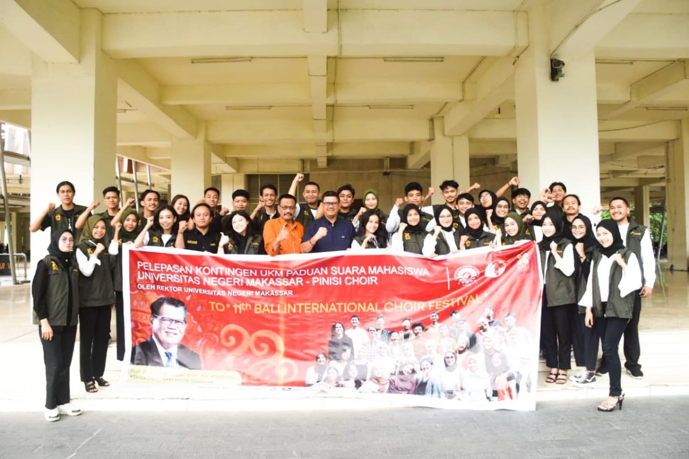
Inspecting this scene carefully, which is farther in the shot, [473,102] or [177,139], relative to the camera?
[177,139]

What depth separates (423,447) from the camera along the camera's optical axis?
2895mm

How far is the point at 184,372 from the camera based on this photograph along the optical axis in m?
3.76

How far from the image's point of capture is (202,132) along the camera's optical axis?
1110 cm

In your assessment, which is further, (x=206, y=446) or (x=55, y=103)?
(x=55, y=103)

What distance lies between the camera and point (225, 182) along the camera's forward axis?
56.5 feet

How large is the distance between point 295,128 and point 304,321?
8.37 m

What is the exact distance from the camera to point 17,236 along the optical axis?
2475 centimetres

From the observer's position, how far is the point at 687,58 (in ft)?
25.1

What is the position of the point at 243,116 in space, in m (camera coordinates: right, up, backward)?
(-2.42, 2.69, -10.88)

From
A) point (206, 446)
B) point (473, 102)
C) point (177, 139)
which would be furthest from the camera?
point (177, 139)

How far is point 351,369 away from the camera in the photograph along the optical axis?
3.67 m

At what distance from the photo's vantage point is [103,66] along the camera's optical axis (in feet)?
19.2

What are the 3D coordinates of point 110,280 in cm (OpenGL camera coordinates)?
(-194, -42, -378)

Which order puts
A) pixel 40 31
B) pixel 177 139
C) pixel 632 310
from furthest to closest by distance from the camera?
pixel 177 139
pixel 40 31
pixel 632 310

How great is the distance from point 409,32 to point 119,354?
5.00 metres

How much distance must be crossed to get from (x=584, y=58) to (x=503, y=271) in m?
3.87

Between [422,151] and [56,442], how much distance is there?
11090 millimetres

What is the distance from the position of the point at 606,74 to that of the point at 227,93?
7.08m

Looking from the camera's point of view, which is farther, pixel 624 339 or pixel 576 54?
pixel 576 54

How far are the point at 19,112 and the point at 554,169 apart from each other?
34.3 ft

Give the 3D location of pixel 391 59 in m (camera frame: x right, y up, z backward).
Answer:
(0.78, 2.80, -7.48)

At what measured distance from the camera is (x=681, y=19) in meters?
6.03
